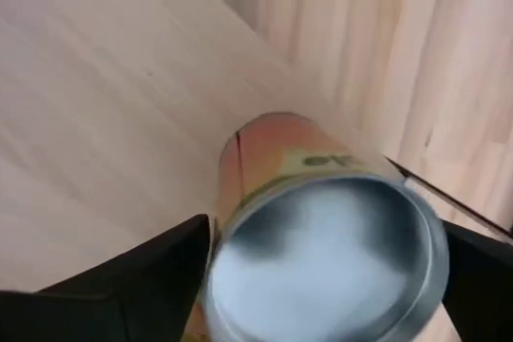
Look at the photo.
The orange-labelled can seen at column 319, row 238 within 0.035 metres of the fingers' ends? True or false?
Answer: true
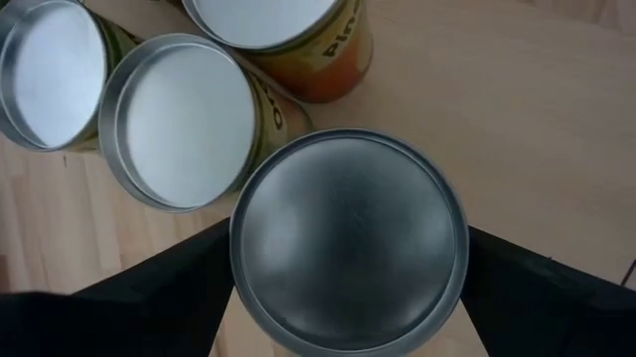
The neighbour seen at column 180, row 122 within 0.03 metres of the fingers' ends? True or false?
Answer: false
